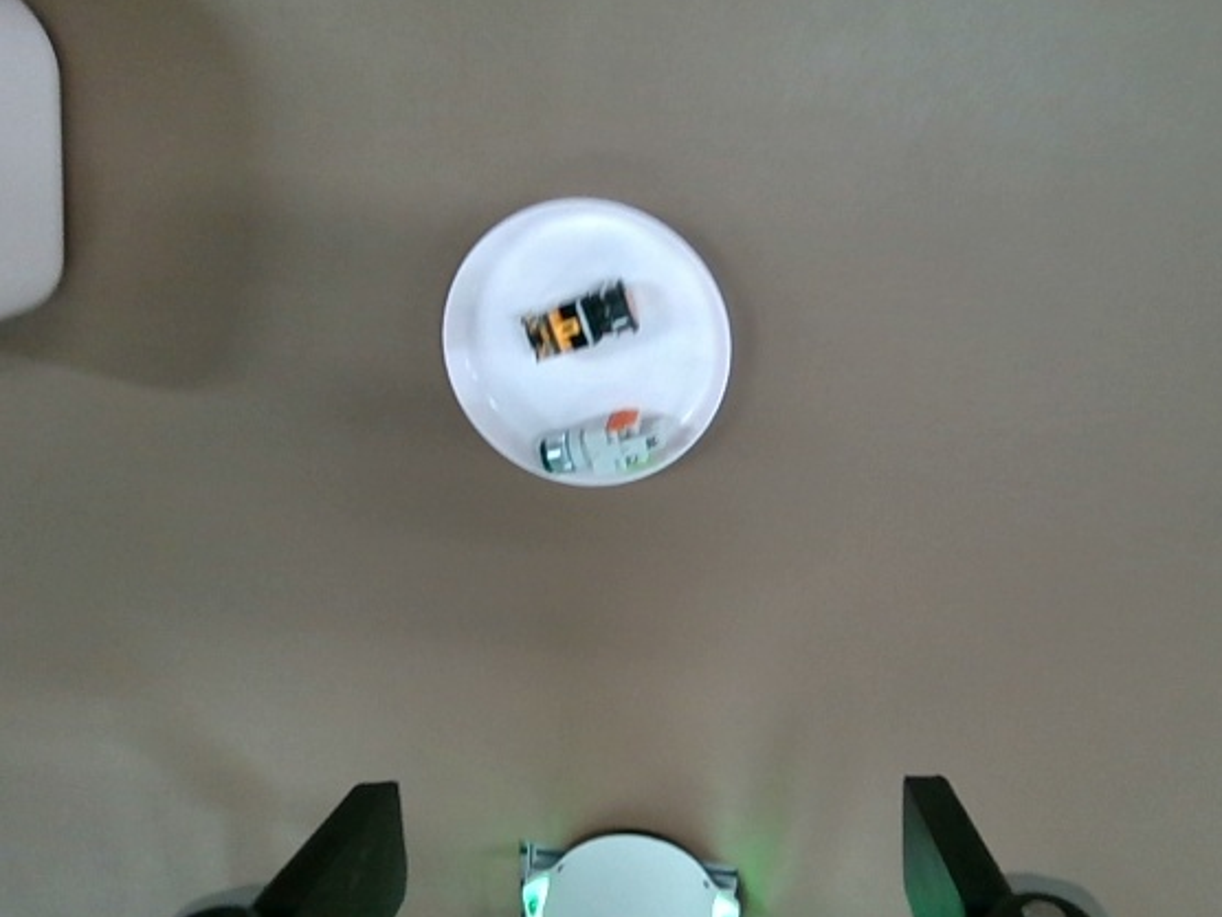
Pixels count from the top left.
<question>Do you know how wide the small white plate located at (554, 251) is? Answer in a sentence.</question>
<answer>The width across the small white plate located at (554, 251) works out to 181 mm.</answer>
